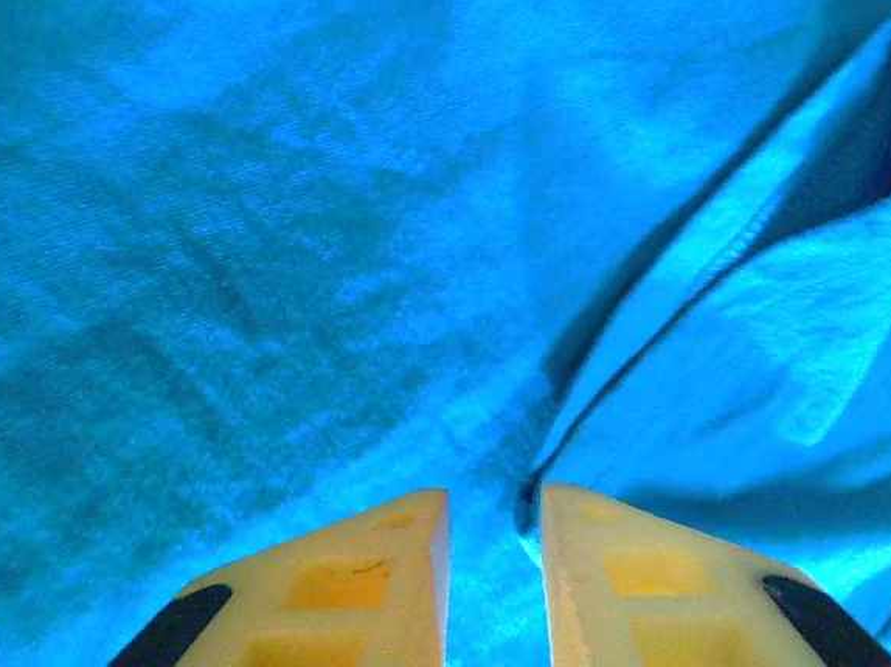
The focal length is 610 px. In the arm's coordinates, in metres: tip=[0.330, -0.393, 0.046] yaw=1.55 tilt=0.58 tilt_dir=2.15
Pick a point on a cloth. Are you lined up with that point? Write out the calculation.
Cloth: pixel (336, 190)
Where the gripper would land: (440, 466)
Offset right in the image ~ -0.017 m
Offset up in the image ~ 0.051 m
Image right, in the arm's axes = (cos(yaw), sin(yaw)) = (cos(1.55), sin(1.55)) = (0.021, 1.000)
Image up, in the arm's axes = (-sin(yaw), cos(yaw)) = (-1.000, 0.021)
Move = offset right * image right + offset up * image up = -0.017 * (0.021, 1.000) + 0.051 * (-1.000, 0.021) = (-0.051, -0.016) m
New position = tip + move = (0.330, -0.393) + (-0.051, -0.016) = (0.279, -0.409) m
Distance to move = sqrt((-0.051)**2 + (-0.016)**2) = 0.053 m
Lined up (within 0.02 m)? 0.053 >= 0.02, so no
